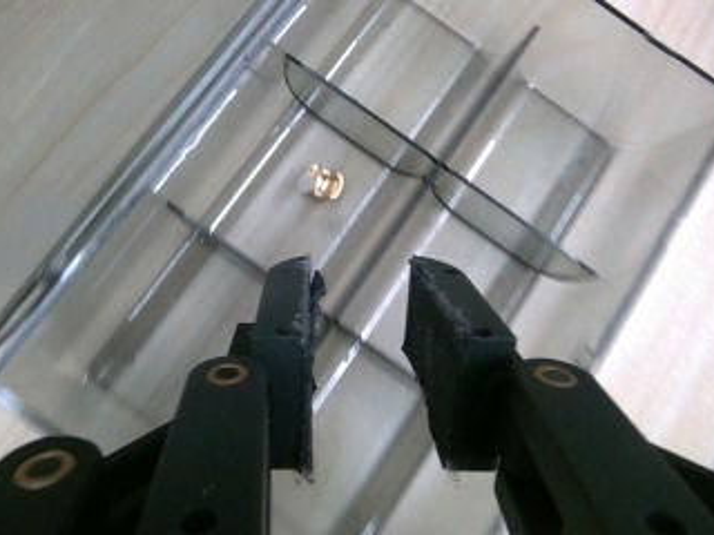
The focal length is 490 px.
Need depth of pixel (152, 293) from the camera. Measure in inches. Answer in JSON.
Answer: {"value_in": 6.2}
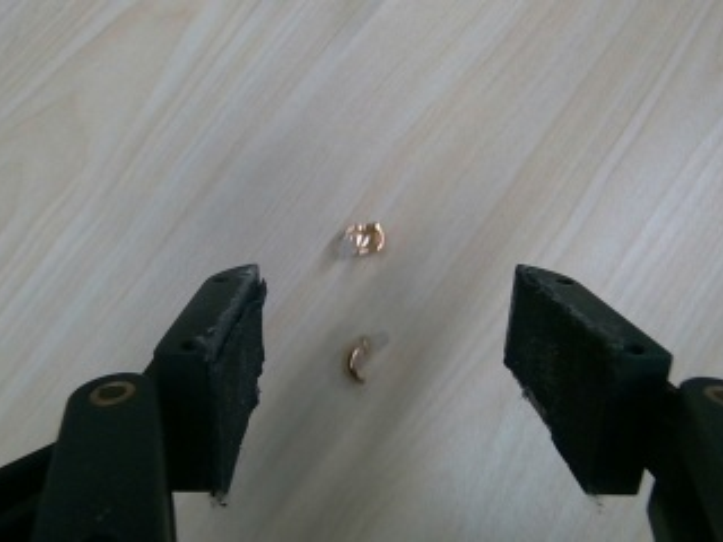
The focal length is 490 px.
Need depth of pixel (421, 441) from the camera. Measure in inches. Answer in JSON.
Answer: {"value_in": 6.2}
